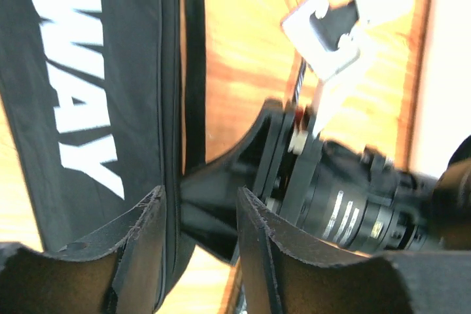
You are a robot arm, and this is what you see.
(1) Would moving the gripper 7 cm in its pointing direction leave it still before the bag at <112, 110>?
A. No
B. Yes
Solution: B.
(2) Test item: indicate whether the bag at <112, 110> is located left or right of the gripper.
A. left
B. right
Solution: A.
